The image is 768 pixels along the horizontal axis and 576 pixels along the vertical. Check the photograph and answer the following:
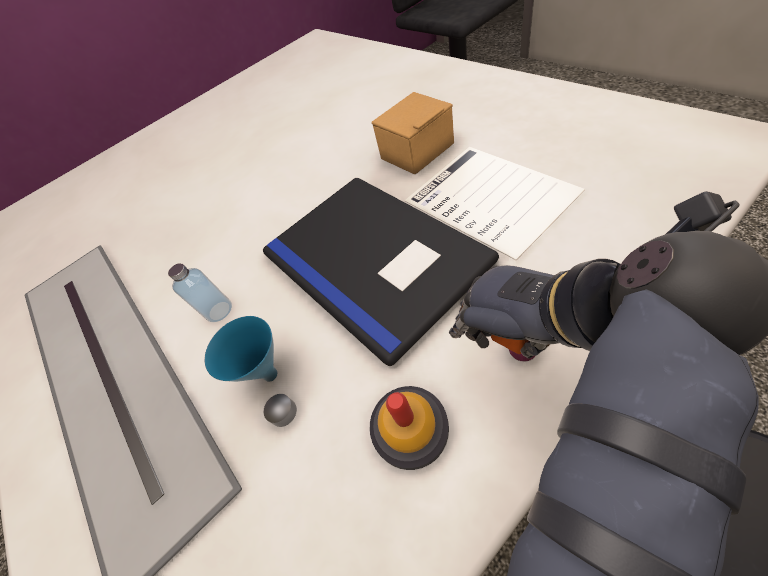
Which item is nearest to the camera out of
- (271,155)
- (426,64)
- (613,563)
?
(613,563)

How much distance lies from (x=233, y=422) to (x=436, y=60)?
1159 millimetres

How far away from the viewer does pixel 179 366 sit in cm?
66.4

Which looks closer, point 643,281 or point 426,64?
point 643,281

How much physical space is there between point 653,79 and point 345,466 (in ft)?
8.606

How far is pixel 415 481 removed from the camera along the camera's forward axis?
477mm

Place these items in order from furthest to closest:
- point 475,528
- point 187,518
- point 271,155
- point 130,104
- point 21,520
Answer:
point 130,104 → point 271,155 → point 21,520 → point 187,518 → point 475,528

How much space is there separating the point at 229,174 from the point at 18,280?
0.583 metres

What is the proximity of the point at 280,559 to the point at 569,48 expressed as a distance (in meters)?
2.869

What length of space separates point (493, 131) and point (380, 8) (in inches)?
87.97

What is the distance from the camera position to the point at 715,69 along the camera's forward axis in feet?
6.048

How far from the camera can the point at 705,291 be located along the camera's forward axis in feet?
0.571

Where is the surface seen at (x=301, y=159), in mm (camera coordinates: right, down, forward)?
(-220, -343, 979)

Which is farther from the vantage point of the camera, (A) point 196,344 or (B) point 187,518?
(A) point 196,344

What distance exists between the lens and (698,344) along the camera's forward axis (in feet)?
0.540

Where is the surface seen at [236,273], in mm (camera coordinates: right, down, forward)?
(-312, -31, 775)

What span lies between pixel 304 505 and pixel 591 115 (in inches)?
37.79

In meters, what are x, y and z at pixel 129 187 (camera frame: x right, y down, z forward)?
(-0.752, -0.297, 1.084)

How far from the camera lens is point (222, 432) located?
0.572 meters

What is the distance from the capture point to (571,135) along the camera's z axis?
81.0cm

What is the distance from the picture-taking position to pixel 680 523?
0.141 meters

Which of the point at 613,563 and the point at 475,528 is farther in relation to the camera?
the point at 475,528

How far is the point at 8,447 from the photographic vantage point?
638mm
